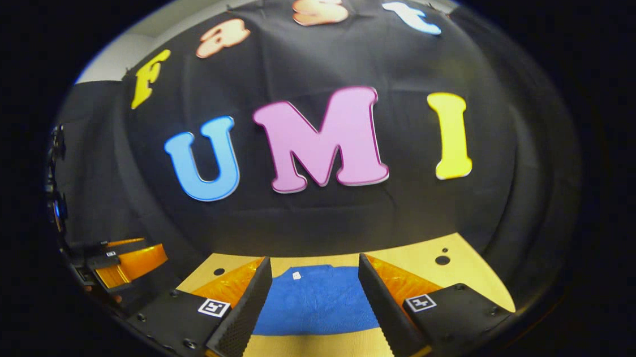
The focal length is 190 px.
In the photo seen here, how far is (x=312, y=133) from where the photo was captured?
1.610ft

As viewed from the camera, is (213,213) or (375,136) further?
(213,213)

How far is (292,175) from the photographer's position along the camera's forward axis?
21.45 inches

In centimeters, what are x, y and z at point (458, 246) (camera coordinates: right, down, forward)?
(54.4, 28.2, 49.3)

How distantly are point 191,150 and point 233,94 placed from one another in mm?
278

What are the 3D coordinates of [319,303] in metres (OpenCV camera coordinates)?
(0.008, 0.395, 0.394)

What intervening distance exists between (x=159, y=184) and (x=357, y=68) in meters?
0.857

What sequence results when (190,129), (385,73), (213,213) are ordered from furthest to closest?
(213,213) > (190,129) > (385,73)

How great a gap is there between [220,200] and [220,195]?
2.4cm

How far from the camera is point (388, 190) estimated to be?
526 mm

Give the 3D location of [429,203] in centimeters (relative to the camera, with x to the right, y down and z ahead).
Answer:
(37.8, 9.0, 52.9)

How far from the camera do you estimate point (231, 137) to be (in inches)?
20.83

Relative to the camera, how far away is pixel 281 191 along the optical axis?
22.34 inches

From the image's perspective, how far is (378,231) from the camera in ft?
1.927

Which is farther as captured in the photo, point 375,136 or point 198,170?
point 198,170

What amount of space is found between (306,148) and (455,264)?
2.155ft

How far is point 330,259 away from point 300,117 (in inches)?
22.24

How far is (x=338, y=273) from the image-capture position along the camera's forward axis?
51.3cm

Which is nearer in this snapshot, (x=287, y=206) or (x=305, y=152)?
(x=305, y=152)

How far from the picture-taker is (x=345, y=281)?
469 mm

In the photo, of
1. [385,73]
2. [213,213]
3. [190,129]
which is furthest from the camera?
[213,213]

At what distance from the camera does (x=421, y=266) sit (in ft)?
1.533

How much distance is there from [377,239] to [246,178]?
1.705 feet
